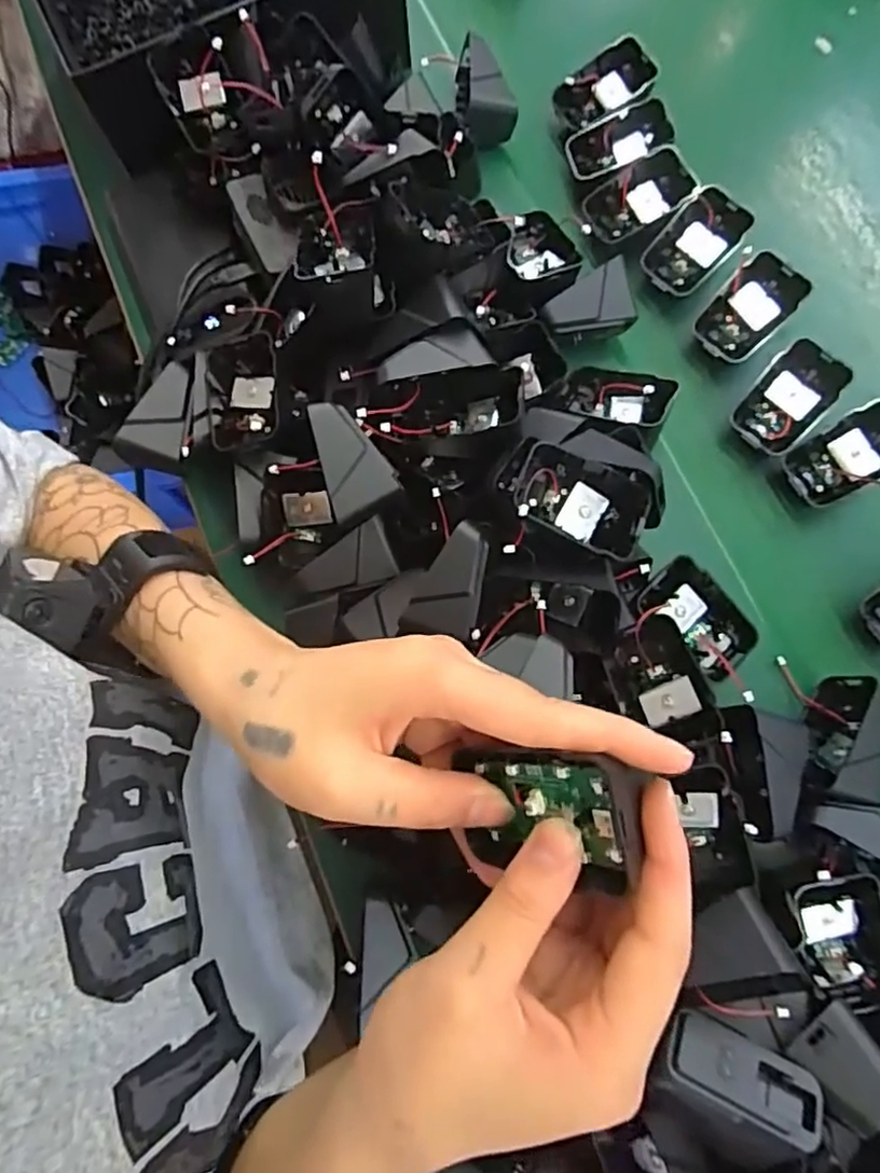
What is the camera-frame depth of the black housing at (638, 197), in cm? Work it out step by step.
Edge pixels: (589, 233), (686, 167)
True size parallel to the image plane ~ 8.1 cm
Apparent size = sqrt((686 - 589)**2 + (233 - 167)**2) = 117 px
Focal length ~ 670 px
Depth = focal length * true size / apparent size = 670 * 8.1 / 117 = 46.4 cm
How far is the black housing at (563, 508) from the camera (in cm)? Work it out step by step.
Edge pixels: (497, 475), (646, 522)
True size parallel to the image plane ~ 8.2 cm
Apparent size = sqrt((646 - 497)**2 + (522 - 475)**2) = 156 px
Depth = focal length * true size / apparent size = 670 * 8.2 / 156 = 35.2 cm
